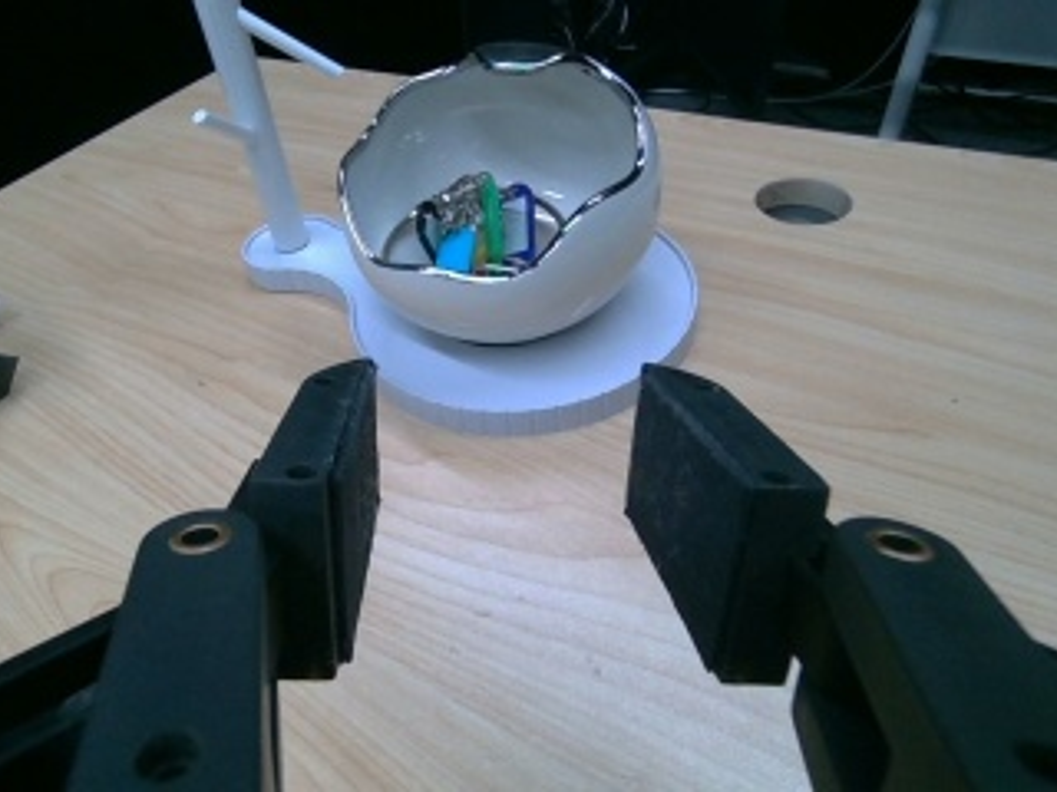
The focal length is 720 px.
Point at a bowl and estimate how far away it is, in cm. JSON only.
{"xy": [520, 120], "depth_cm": 33.9}
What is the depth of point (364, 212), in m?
0.324
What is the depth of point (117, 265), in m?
0.455
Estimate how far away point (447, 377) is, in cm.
31.6
